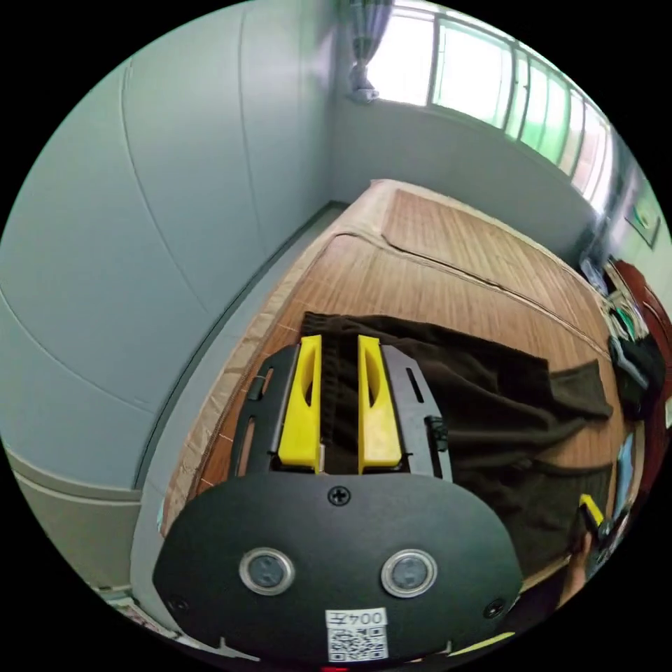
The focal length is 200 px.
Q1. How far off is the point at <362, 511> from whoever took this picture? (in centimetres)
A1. 4.1 cm

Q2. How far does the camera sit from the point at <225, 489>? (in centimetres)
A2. 4.3 cm

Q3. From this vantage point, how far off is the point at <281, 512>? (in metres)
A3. 0.040 m

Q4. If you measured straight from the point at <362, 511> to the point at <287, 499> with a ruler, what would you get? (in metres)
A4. 0.021 m

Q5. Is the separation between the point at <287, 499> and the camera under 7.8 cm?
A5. yep

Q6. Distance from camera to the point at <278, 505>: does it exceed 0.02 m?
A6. yep

